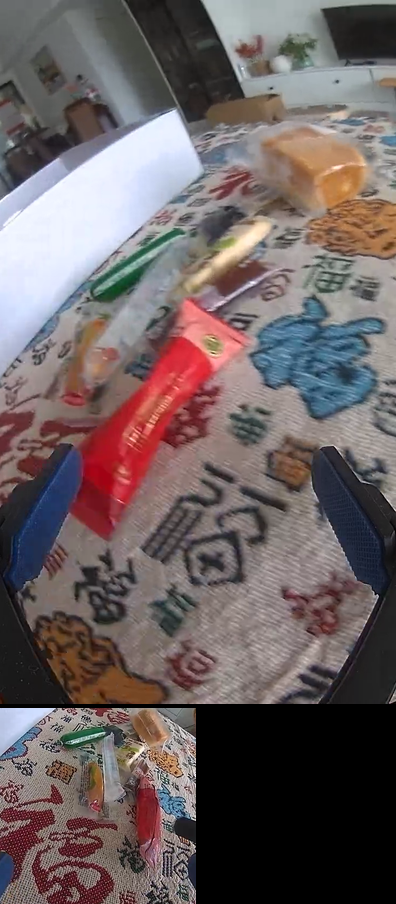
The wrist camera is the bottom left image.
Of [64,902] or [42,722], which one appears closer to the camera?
[64,902]

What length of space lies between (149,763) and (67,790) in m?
0.20

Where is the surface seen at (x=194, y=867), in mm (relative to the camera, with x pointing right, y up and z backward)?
(50, -33, -97)

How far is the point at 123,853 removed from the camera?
22.4cm

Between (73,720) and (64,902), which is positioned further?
(73,720)

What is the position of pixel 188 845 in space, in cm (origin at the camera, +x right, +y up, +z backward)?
(13.1, -5.8, -27.9)

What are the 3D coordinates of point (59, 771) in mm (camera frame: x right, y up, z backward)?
(-49, 44, -259)

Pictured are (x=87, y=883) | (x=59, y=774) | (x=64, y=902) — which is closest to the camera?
(x=64, y=902)

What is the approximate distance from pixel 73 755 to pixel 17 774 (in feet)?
0.32

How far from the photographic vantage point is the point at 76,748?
307 millimetres

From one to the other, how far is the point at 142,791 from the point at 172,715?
2.92 m

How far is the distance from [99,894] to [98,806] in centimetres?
9.9

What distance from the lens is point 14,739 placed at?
239 millimetres

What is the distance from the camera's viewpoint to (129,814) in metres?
0.27

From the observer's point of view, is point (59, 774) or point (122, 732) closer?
point (59, 774)

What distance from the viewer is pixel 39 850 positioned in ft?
0.59

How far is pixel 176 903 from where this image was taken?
208 millimetres

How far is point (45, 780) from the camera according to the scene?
23.8cm

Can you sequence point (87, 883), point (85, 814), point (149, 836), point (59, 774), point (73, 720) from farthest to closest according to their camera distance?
point (73, 720)
point (59, 774)
point (85, 814)
point (149, 836)
point (87, 883)

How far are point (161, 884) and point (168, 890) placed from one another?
0.45 inches

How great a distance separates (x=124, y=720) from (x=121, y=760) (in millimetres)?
207

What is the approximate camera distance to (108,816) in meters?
0.25

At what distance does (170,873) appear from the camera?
234mm
